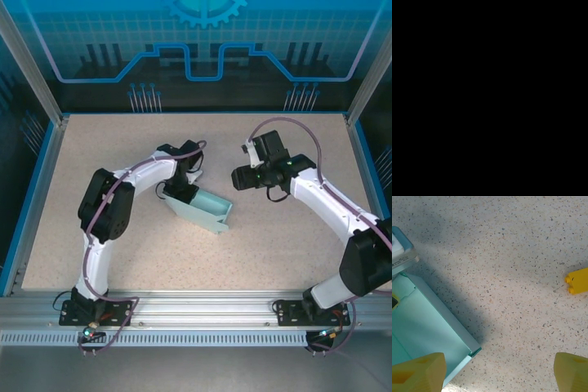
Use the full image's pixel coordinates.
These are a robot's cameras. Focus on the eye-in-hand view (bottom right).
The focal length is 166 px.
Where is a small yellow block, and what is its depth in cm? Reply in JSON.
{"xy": [583, 279], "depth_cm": 22.7}
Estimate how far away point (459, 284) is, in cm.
26.7
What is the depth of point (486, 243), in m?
0.270
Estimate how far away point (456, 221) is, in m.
0.283
